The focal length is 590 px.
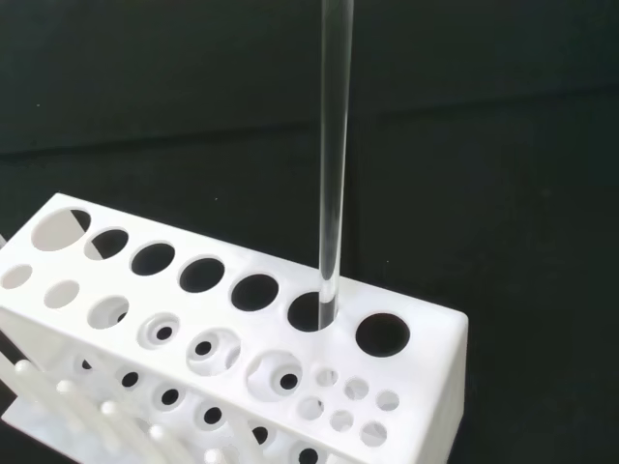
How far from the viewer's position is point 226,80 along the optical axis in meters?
0.535

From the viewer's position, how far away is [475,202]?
1.290 ft

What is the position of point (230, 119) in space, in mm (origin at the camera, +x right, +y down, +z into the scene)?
(-68, -95, 495)

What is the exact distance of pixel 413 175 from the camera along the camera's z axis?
41.9 cm

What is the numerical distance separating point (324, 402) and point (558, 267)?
196 millimetres

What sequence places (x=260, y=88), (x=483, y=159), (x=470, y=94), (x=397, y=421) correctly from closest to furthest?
1. (x=397, y=421)
2. (x=483, y=159)
3. (x=470, y=94)
4. (x=260, y=88)

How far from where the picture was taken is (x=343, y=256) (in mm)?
379

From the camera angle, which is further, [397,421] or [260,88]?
[260,88]

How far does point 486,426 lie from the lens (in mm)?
294

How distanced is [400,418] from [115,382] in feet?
0.620

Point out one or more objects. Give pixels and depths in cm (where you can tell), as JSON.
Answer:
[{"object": "clear glass rod", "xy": [335, 145]}, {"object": "white test tube rack", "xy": [415, 338], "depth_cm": 23.1}]

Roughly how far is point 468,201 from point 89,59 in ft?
1.351

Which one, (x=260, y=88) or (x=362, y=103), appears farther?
(x=260, y=88)

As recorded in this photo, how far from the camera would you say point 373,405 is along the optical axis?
0.215 metres

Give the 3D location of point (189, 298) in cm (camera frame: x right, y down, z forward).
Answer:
(-5.4, 2.9, 26.1)

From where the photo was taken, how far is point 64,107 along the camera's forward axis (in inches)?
21.32

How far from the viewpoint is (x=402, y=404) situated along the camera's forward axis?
21.4 centimetres
